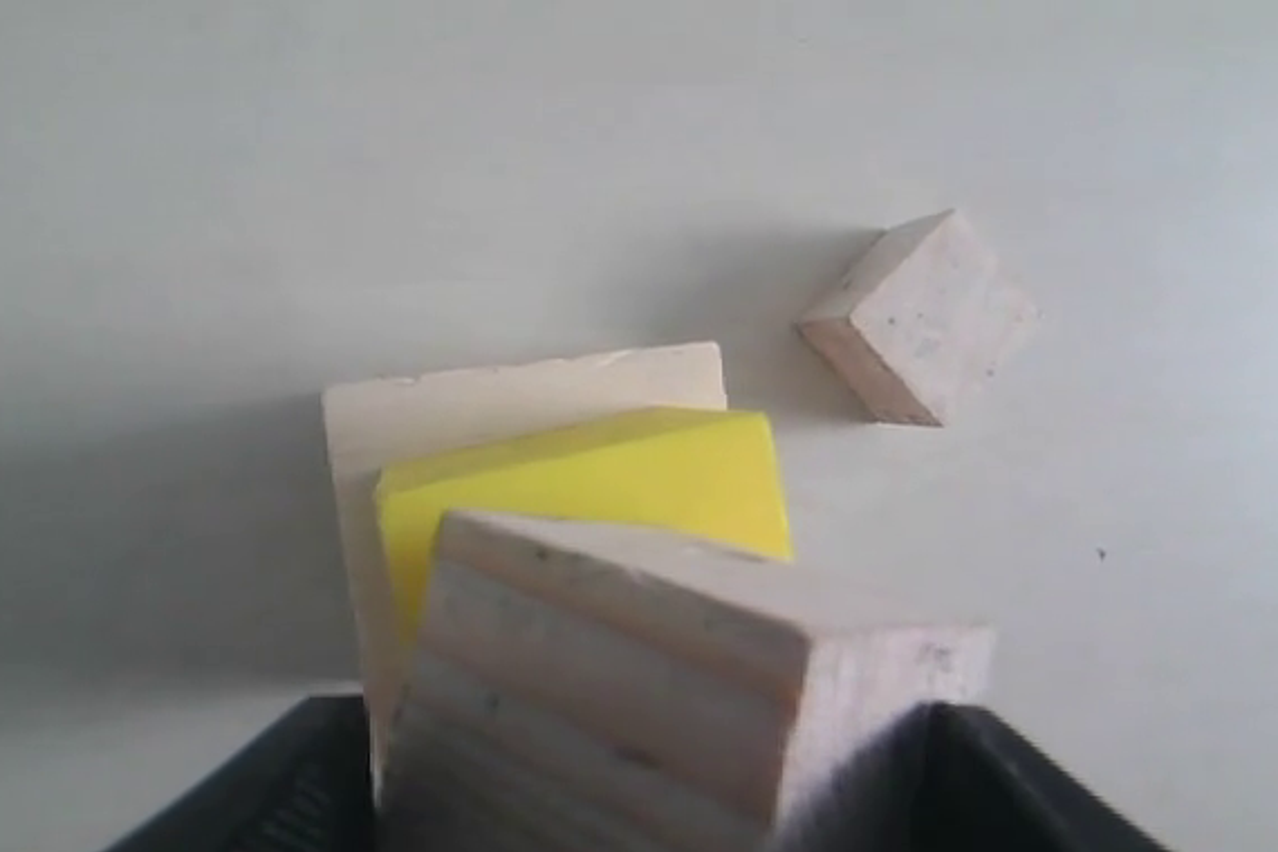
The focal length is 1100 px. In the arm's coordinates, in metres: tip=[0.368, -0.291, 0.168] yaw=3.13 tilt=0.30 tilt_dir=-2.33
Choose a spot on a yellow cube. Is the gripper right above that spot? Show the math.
Yellow cube: pixel (682, 469)
Going straight down, the gripper lands at: (660, 781)
Error right in the picture ~ 0.014 m
Error up in the picture ~ 0.028 m
Picture right, in the arm's axes = (cos(yaw), sin(yaw)) = (cos(3.13), sin(3.13)) = (-1.000, 0.012)
Picture up, in the arm's axes = (-sin(yaw), cos(yaw)) = (-0.012, -1.000)
Move = error right * picture right + error up * picture up = 0.014 * (-1.000, 0.012) + 0.028 * (-0.012, -1.000) = (-0.014, -0.028) m
New position = tip + move = (0.368, -0.291) + (-0.014, -0.028) = (0.354, -0.319) m
Distance to move = sqrt((-0.014)**2 + (-0.028)**2) = 0.031 m
Lined up (within 0.02 m)? 0.031 >= 0.02, so no
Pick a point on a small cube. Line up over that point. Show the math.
Small cube: pixel (922, 323)
Going straight down, the gripper lands at: (660, 781)
Error right in the picture ~ 0.100 m
Error up in the picture ~ 0.051 m
Picture right, in the arm's axes = (cos(yaw), sin(yaw)) = (cos(3.13), sin(3.13)) = (-1.000, 0.012)
Picture up, in the arm's axes = (-sin(yaw), cos(yaw)) = (-0.012, -1.000)
Move = error right * picture right + error up * picture up = 0.100 * (-1.000, 0.012) + 0.051 * (-0.012, -1.000) = (-0.101, -0.050) m
New position = tip + move = (0.368, -0.291) + (-0.101, -0.050) = (0.267, -0.341) m
Distance to move = sqrt((-0.101)**2 + (-0.050)**2) = 0.113 m
Already lined up (within 0.02 m)? 0.113 >= 0.02, so no
